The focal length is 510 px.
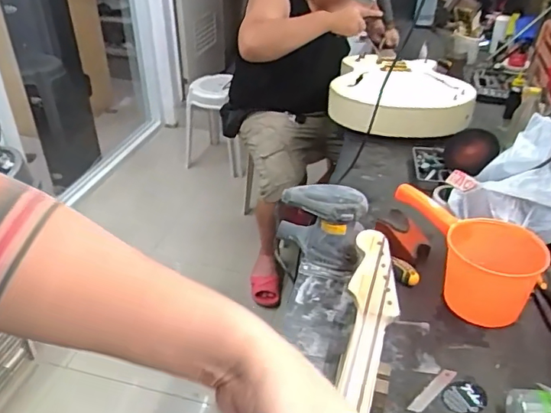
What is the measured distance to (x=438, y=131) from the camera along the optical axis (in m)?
1.363

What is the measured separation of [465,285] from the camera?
804mm

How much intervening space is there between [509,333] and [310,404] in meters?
0.621

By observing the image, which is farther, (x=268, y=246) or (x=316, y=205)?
(x=268, y=246)

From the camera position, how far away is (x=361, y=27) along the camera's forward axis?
162.5 cm

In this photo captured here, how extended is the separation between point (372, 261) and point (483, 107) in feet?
3.229

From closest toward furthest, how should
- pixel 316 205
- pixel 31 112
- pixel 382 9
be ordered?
pixel 316 205, pixel 382 9, pixel 31 112

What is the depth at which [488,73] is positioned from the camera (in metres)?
1.756

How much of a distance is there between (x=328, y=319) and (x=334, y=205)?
7.66 inches

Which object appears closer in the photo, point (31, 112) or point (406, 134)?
point (406, 134)

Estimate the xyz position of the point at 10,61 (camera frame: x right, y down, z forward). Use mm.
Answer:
(-1271, -695, 2449)

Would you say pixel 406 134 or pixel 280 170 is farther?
pixel 280 170

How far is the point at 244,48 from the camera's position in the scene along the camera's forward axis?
5.329 ft

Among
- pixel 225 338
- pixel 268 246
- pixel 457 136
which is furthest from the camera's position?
pixel 268 246

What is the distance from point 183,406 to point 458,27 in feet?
5.754

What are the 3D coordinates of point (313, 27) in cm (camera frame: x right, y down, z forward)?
(11.5, -54.0, 153.7)

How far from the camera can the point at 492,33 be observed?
6.627ft

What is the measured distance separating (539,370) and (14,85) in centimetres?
246.3

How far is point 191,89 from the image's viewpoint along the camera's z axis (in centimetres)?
263.2

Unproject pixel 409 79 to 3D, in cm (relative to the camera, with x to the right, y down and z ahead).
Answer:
(38.5, -36.4, 146.9)

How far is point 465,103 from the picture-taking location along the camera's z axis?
1320 millimetres

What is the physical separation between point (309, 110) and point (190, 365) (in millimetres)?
1566

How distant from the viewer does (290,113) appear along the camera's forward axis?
73.46 inches
